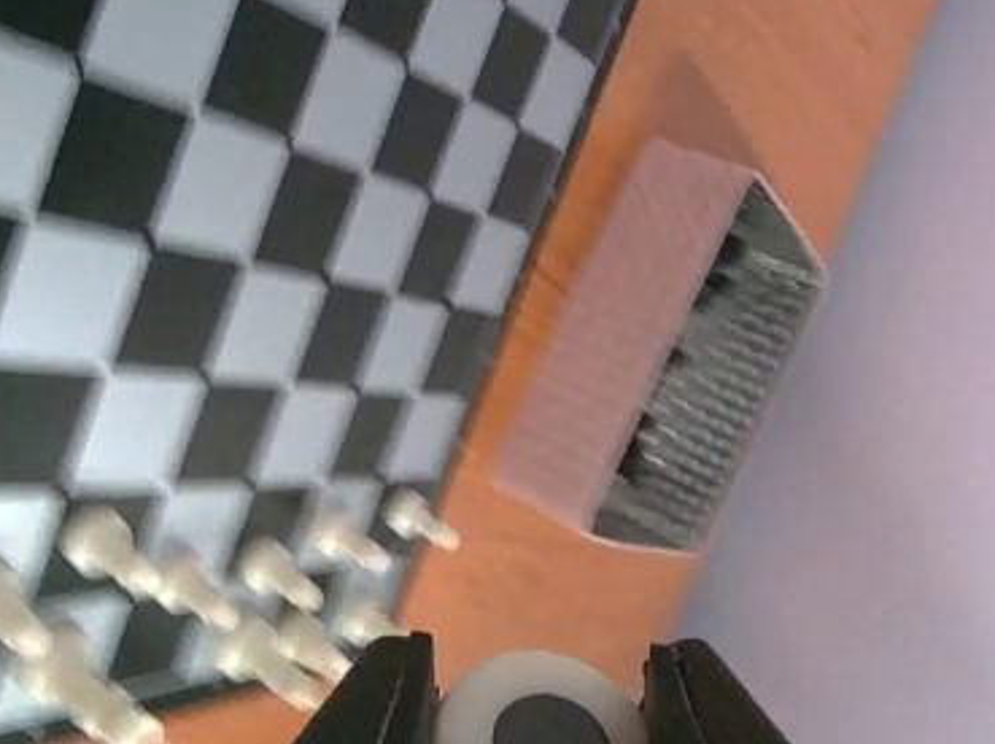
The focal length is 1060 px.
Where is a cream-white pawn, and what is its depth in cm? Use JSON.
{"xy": [95, 543], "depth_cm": 26.3}
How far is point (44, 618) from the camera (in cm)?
26.0
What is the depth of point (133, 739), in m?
0.245
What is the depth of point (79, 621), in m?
0.270
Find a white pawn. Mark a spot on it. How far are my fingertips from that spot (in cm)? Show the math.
Where the fingertips would meet: at (543, 701), depth ≈ 9.5 cm
White pawn: at (270, 570), depth ≈ 31.5 cm
Ahead = object depth − fingertip depth = 31.5 − 9.5 = 22.0 cm
Right of the fingertips ≈ -7.8 cm
Down from the fingertips ≈ 4.1 cm
Total distance = √(ahead² + right² + down²) = √(22.0² + (-7.8)² + 4.1²) = 23.7 cm
